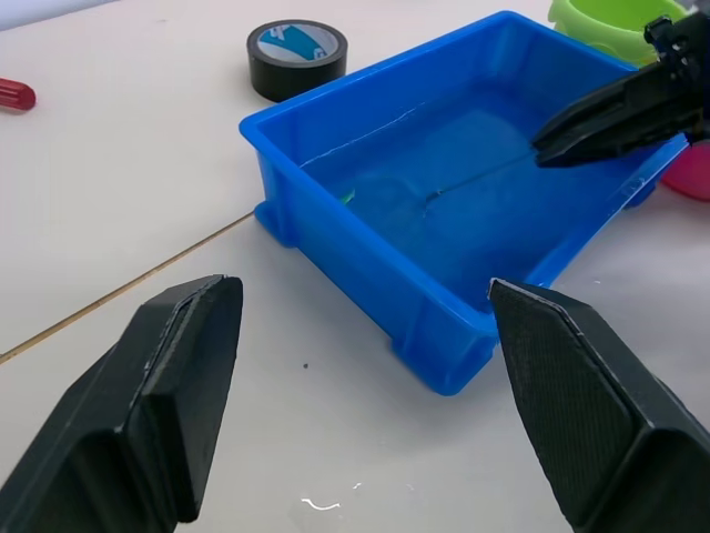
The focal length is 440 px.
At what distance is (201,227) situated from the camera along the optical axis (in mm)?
272

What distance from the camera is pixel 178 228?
26.9 cm

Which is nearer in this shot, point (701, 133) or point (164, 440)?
point (164, 440)

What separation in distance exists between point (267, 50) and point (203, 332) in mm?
350

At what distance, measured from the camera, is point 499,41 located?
0.351 metres

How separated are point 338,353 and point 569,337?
6.63 inches

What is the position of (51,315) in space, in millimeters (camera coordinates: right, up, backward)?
(-157, -26, -225)

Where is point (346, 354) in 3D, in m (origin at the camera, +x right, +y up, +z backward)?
(-0.003, -0.046, -0.227)

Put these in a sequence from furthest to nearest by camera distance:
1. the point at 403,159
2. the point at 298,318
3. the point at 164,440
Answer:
the point at 403,159, the point at 298,318, the point at 164,440

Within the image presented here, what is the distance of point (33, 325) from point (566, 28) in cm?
41.1

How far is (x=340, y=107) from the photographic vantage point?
270mm

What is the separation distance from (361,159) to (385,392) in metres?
0.167

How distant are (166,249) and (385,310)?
0.137 metres

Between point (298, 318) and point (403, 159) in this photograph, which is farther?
point (403, 159)

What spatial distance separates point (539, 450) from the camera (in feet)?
0.247

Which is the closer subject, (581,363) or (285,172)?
(581,363)

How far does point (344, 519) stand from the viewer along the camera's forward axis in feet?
0.584

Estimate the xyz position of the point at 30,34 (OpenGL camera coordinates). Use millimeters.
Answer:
(-289, 208, -388)

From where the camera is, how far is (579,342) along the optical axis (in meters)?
0.065

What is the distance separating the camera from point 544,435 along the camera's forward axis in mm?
74

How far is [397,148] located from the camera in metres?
0.321

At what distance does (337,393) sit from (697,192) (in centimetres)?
30.5

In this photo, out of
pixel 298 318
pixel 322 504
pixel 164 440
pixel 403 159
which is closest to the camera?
pixel 164 440
